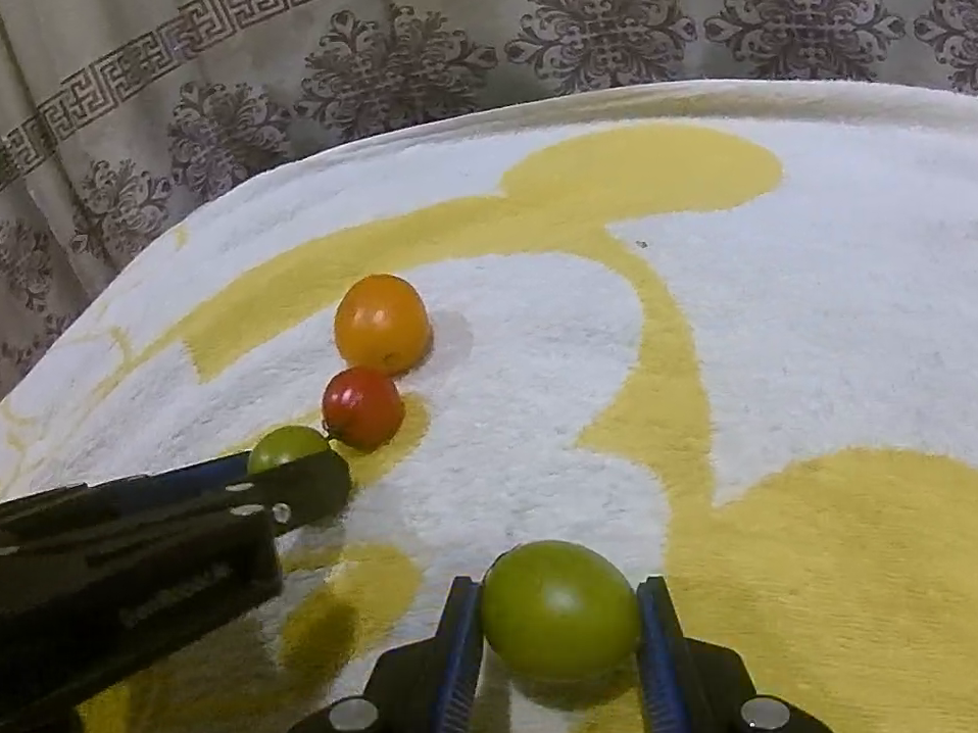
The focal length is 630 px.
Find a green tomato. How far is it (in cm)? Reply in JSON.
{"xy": [557, 612], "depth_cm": 11.1}
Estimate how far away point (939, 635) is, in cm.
11.9
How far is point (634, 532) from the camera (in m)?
0.16
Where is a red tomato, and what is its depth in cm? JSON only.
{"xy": [358, 400], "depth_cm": 19.8}
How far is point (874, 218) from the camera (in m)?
0.23
